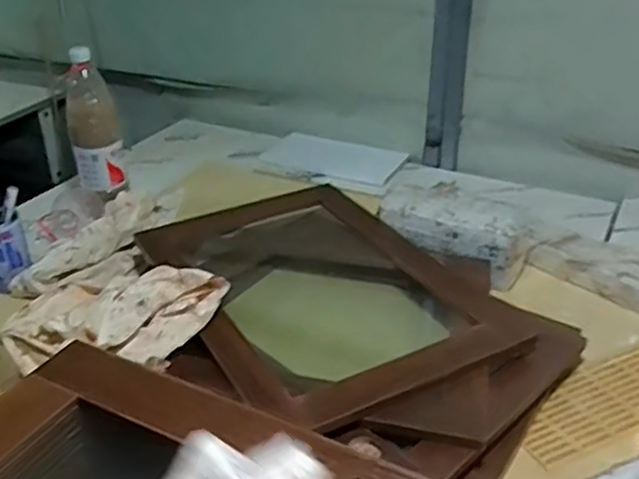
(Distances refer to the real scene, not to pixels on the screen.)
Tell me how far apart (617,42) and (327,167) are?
0.577m

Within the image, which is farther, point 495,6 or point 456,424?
point 495,6

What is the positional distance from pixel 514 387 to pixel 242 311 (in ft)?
1.217

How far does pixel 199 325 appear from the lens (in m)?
0.805

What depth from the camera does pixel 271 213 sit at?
1068 mm

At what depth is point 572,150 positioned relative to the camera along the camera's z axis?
1319 millimetres

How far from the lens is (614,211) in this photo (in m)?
1.259

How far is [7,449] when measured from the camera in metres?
0.399

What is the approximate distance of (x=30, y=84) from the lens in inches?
66.46

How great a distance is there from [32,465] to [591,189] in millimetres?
1184

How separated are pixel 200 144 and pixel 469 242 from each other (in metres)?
0.745

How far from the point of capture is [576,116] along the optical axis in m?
1.291

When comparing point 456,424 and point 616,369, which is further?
point 616,369

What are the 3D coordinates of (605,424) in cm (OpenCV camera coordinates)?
(32.9, 21.4, 79.2)

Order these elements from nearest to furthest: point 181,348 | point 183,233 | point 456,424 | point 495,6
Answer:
1. point 456,424
2. point 181,348
3. point 183,233
4. point 495,6

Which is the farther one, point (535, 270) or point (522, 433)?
point (535, 270)

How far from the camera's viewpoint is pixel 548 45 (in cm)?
124.8

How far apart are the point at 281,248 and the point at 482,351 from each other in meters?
0.365

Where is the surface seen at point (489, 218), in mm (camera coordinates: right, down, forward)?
(248, -31, 992)

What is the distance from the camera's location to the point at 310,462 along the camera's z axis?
0.377 metres

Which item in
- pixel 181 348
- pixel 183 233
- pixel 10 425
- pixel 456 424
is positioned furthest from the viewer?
pixel 183 233

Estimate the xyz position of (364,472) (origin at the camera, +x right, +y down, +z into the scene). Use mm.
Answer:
(25, 133, 382)

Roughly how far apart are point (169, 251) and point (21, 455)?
59.2 centimetres
